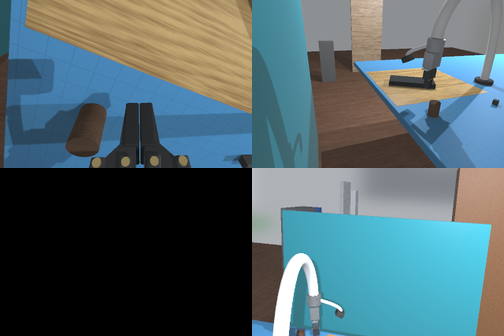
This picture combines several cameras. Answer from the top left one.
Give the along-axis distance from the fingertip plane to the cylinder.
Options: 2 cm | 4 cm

2 cm

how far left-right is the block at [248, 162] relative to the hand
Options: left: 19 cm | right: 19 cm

right: 19 cm

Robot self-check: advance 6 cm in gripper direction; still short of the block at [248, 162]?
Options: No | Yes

No

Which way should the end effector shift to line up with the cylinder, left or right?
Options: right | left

left

